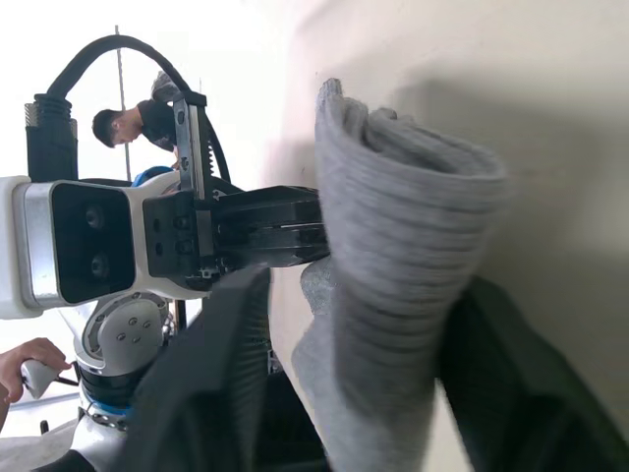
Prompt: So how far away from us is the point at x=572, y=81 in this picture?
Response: around 7.9 cm

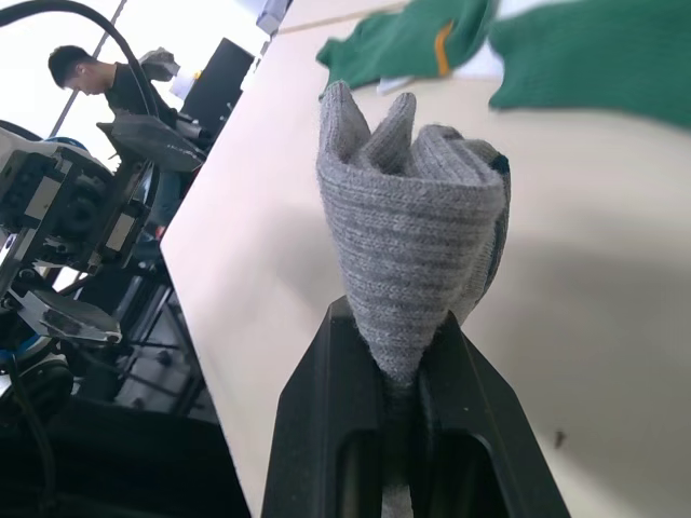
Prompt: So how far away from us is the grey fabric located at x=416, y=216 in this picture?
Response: around 5.5 cm

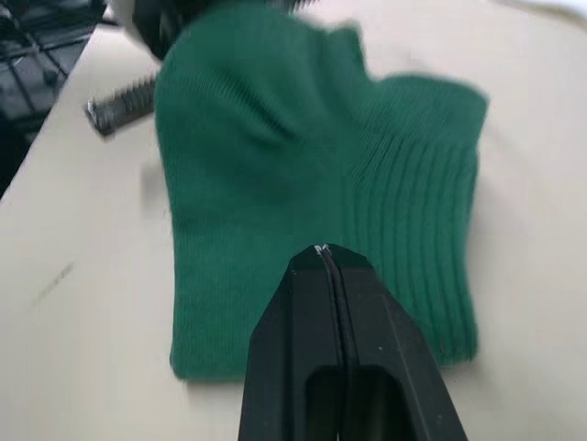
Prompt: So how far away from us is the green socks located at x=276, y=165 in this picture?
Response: around 12.6 cm

